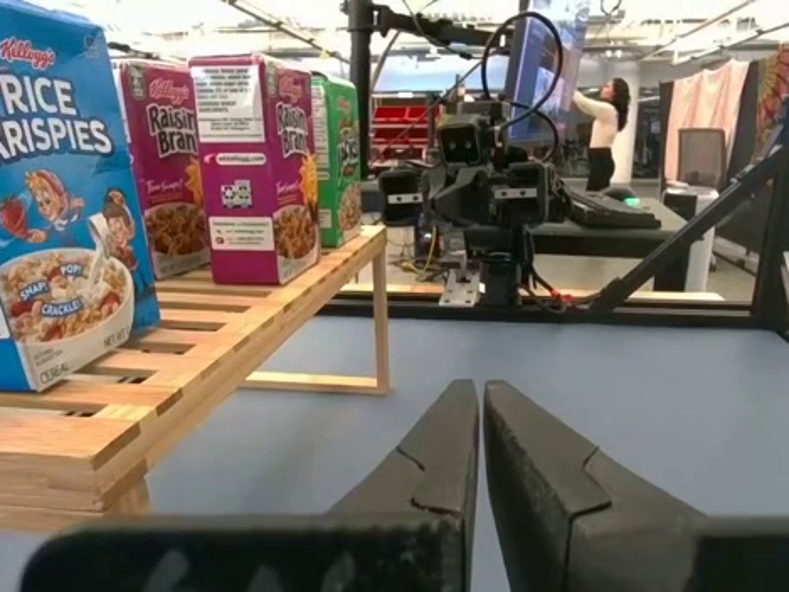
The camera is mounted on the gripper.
Question: Whats the length of the pink Raisin Bran box at (251, 93)
Answer: 117 mm

Question: Tell me the distance from the camera to the green cereal box at (333, 91).
Answer: 386 mm

